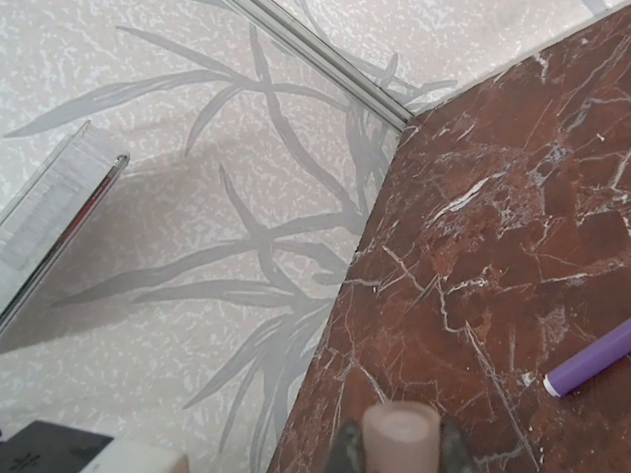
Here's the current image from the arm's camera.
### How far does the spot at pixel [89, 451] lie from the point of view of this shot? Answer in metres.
0.142 m

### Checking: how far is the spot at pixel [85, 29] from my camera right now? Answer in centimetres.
66.4 cm

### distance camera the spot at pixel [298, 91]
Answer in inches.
30.5 in

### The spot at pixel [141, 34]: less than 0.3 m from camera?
No

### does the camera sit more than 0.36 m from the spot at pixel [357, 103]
Yes

